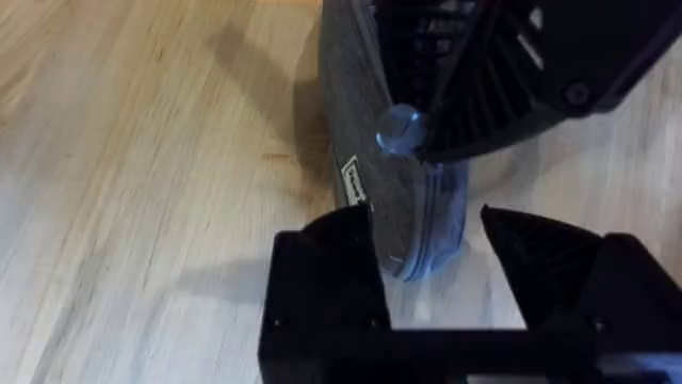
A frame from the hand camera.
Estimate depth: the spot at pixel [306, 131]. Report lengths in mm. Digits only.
296

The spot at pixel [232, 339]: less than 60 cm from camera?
yep

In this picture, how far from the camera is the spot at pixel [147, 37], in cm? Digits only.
30.7

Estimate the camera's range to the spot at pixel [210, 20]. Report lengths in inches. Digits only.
12.4

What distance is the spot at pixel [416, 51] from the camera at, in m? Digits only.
0.140

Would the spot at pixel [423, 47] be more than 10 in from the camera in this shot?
nope

